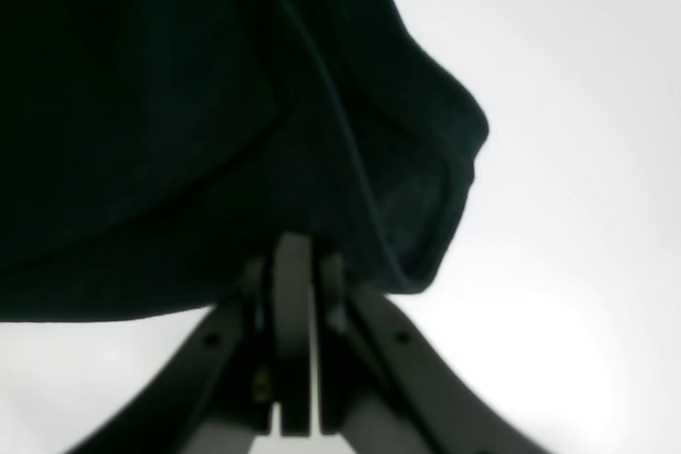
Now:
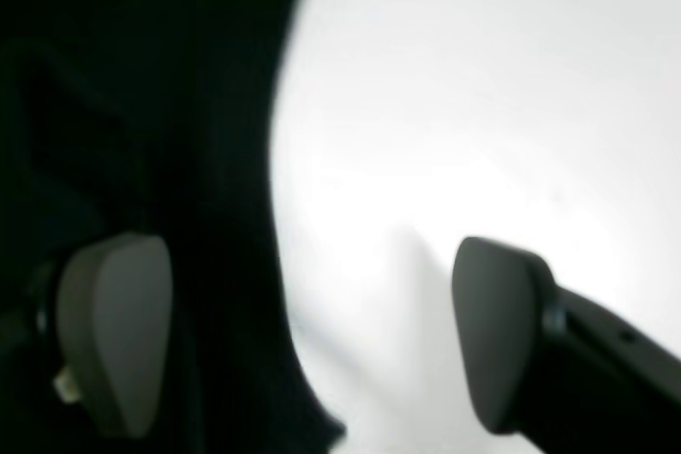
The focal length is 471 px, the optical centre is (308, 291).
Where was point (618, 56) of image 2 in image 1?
[528, 341]
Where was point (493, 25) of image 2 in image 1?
[420, 303]
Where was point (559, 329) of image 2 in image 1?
on the gripper
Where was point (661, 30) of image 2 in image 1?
[564, 323]
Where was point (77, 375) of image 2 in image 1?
on the gripper
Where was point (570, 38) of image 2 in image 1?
[486, 321]
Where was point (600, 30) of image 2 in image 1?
[512, 317]
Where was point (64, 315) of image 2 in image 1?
on the gripper
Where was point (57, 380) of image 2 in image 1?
on the gripper
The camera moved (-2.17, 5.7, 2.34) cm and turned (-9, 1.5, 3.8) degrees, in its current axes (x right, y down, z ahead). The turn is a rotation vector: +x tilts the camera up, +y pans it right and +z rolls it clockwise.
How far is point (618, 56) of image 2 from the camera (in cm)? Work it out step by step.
In image 1: (528, 341)
Lens distortion: small
Without the rotation = (528, 341) rotated by (9, -1.5, -3.8) degrees = (513, 253)
Parallax in y = 253 − 56 = 197 px
Pixels from centre = 253 − 291 = -38 px
Depth = (focal length × move down − pixels from centre × move ahead) / parallax = (471 × 5.7 − (-38) × 2.34) / 197 = (2684.7 − (-88.92)) / 197 = 2773.62 / 197 = 14.1 cm
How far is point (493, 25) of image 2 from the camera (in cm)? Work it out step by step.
In image 1: (420, 303)
Lens distortion: small
Without the rotation = (420, 303) rotated by (9, -1.5, -3.8) degrees = (406, 222)
Parallax in y = 222 − 25 = 197 px
Pixels from centre = 222 − 291 = -69 px
Depth = (focal length × move down − pixels from centre × move ahead) / parallax = (471 × 5.7 − (-69) × 2.34) / 197 = (2684.7 − (-161.46)) / 197 = 2846.16 / 197 = 14.4 cm
